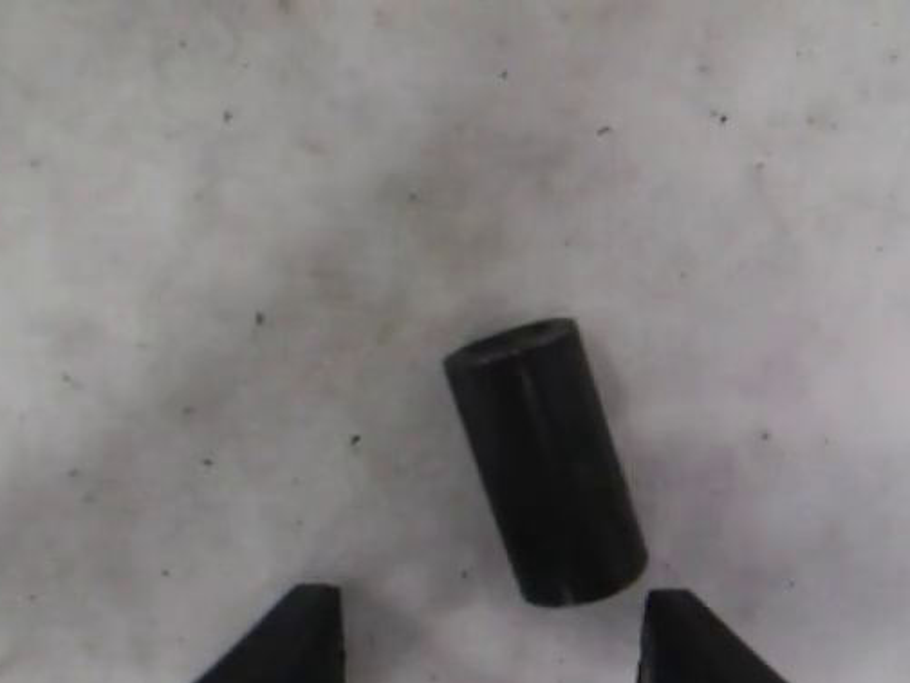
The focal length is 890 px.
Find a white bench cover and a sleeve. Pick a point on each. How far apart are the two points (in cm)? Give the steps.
White bench cover: at (118, 215), depth ~ 11.0 cm
Sleeve: at (546, 463), depth ~ 10.9 cm
Difference in the image plane ~ 6.1 cm
Depth difference = 11.0 - 10.9 = 0.1 cm
Distance = sqrt(difference in the image plane**2 + depth difference**2) = sqrt(6.1**2 + 0.1**2) = 6.1 cm
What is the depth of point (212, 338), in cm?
11.4
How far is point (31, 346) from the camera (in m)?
0.111
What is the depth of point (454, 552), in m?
0.124
